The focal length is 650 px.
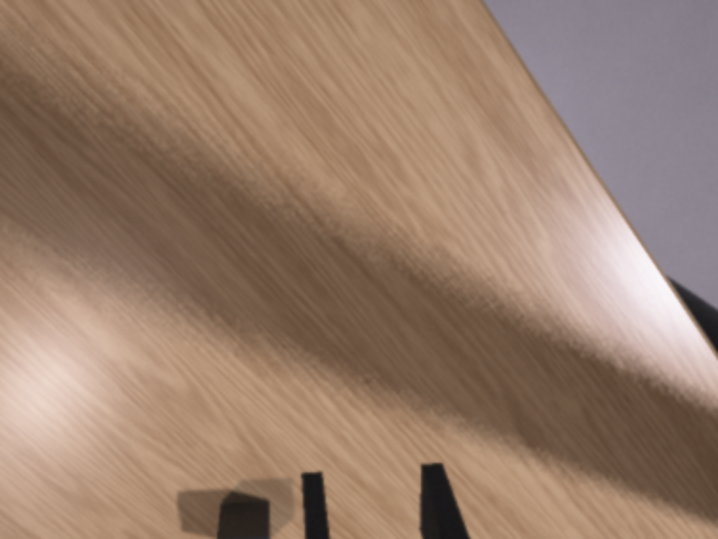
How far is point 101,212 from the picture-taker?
23.1 centimetres

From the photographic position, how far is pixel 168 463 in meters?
0.275

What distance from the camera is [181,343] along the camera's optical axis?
25.5cm

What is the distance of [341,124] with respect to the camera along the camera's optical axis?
0.231m

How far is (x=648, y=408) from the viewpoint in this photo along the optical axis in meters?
0.294

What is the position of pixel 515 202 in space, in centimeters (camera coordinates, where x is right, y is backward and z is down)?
(5.8, -25.0, -2.5)

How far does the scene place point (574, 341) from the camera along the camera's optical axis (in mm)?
277

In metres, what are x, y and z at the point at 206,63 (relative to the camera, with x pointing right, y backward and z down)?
(-0.052, -0.217, -0.070)

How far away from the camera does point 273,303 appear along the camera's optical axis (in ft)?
0.831

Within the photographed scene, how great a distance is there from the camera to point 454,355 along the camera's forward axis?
272 mm

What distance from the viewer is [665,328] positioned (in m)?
0.280

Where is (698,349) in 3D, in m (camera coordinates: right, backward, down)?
(0.140, -0.286, 0.033)
